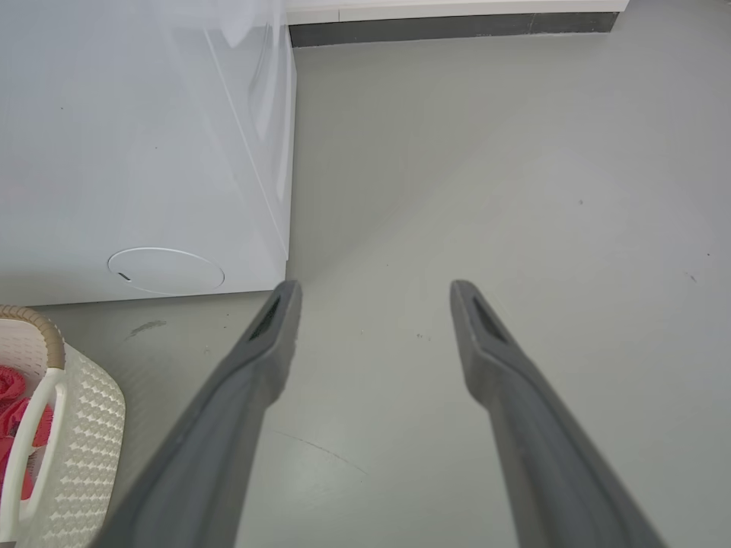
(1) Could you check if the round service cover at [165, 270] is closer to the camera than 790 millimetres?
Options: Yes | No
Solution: Yes
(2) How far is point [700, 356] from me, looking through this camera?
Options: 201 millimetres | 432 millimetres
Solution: 432 millimetres
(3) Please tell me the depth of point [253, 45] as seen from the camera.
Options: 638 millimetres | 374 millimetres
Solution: 374 millimetres
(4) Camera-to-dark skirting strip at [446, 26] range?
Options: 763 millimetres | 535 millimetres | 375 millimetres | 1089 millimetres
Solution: 763 millimetres
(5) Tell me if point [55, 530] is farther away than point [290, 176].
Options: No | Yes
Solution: No
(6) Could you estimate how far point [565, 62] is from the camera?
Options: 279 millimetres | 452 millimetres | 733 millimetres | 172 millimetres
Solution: 733 millimetres
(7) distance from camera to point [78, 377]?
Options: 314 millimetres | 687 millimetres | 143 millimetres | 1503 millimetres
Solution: 314 millimetres
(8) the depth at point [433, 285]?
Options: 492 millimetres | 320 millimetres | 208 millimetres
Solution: 492 millimetres
